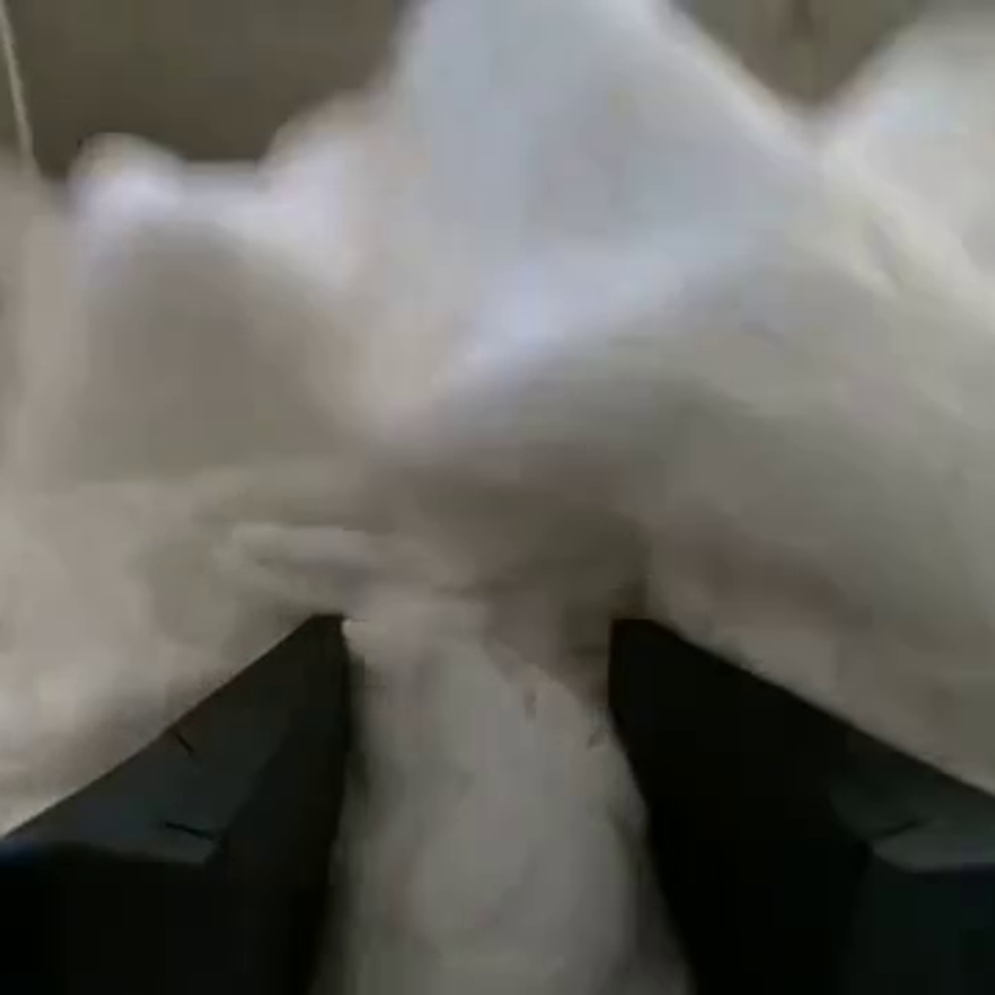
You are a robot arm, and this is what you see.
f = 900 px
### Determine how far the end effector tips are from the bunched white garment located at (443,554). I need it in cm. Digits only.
2

